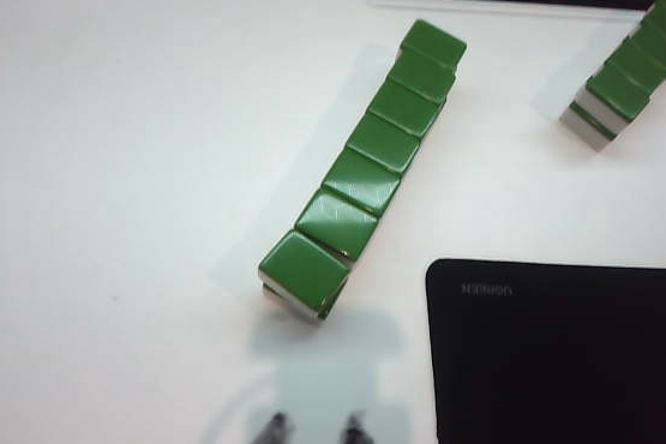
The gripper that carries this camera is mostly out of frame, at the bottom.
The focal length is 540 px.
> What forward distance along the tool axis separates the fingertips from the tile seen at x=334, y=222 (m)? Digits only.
0.223
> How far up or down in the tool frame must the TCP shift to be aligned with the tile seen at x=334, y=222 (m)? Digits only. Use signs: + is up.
-0.081
